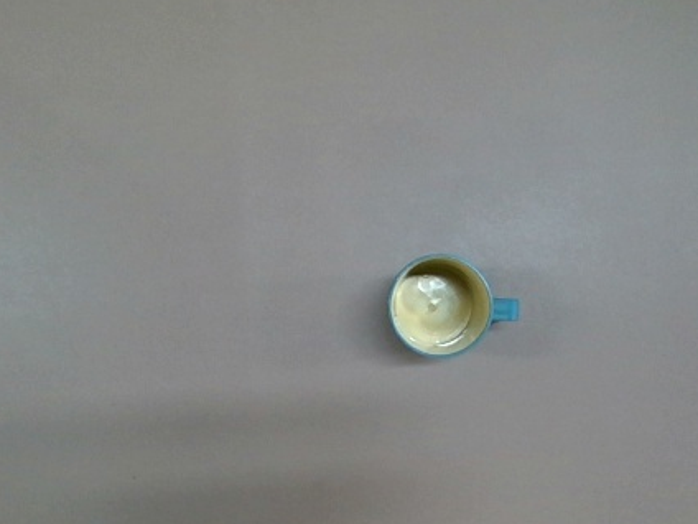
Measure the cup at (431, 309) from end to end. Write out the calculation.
Real size ≈ 9.2 cm
Endpoints: (395, 332), (484, 278)
Size in pixels = √((484 - 395)² + (332 - 278)²) = 104 px
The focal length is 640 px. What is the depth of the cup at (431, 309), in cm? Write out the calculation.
Distance from the camera = focal length × real size / size in pixels = 640 × 9.2 / 104 = 56.6 cm
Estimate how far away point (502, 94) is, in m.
0.582
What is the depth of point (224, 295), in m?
0.591
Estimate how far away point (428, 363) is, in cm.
60.0
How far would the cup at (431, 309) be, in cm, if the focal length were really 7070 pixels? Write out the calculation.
Distance from the camera = focal length × real size / size in pixels = 7070 × 9.2 / 104 = 625.4 cm
